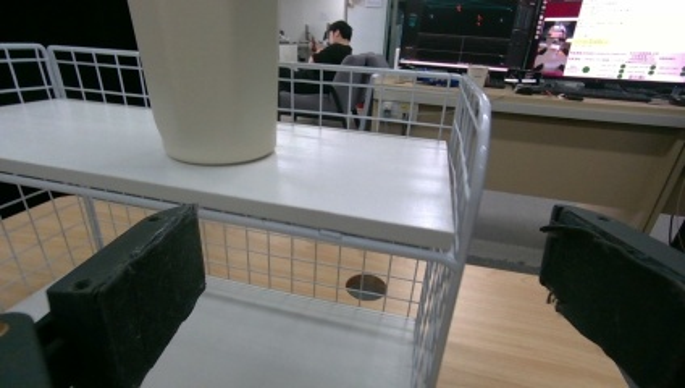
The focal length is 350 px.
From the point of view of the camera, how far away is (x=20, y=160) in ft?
0.642

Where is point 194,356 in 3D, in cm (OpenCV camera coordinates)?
(-13.1, 14.5, 31.1)

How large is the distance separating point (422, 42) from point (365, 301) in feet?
5.579

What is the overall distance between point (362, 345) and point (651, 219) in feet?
5.697

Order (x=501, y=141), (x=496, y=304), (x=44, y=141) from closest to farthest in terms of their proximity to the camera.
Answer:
(x=44, y=141) < (x=496, y=304) < (x=501, y=141)

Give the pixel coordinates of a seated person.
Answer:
(331, 49)

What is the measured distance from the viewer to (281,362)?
1.006ft

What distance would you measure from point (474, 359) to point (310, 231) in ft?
0.850

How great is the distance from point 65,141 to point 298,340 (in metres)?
0.245

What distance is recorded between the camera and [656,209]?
1.457 metres

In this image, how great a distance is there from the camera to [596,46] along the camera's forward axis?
5.253 feet

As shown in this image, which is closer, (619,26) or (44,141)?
(44,141)

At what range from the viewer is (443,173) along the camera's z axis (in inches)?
8.40

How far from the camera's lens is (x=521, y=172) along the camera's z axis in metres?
1.537

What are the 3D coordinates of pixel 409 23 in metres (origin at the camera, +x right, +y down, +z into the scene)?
(0.343, -0.862, 1.772)

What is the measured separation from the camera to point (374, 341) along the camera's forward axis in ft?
1.083

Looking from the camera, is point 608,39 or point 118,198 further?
point 608,39

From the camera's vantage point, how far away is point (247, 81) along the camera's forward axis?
0.187 metres
